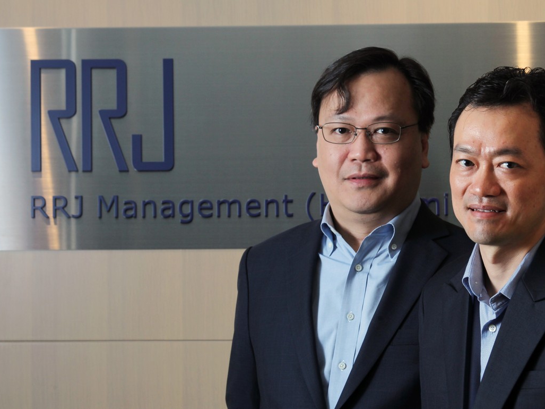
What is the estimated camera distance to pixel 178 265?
2.66 metres

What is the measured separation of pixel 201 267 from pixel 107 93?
2.72ft

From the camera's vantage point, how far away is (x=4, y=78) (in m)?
2.71

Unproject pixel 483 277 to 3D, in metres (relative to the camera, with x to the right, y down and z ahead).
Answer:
(0.47, 0.16, 1.38)

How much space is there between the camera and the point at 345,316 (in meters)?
1.68

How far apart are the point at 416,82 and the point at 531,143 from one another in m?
0.58

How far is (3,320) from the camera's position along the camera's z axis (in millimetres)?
2697

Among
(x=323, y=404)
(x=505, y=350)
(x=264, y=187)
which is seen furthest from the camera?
(x=264, y=187)

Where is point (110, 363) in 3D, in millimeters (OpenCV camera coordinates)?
(-681, 667, 2666)

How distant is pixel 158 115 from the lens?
266cm

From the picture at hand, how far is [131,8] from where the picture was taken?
2.67 meters

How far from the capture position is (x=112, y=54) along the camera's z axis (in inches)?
105

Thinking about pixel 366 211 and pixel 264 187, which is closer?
pixel 366 211

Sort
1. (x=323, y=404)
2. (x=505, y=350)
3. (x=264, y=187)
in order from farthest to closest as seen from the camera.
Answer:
(x=264, y=187) > (x=323, y=404) > (x=505, y=350)

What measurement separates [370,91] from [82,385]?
1.78m

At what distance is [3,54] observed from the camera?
8.89ft

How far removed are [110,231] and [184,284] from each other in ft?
1.27

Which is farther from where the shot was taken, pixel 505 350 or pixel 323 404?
pixel 323 404

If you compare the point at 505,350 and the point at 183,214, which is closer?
the point at 505,350

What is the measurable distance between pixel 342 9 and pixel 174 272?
1304 mm

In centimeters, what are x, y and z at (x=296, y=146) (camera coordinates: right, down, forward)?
(10, -24, 264)

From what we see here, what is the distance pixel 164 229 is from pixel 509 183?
170cm

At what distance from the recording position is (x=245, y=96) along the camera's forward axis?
104 inches
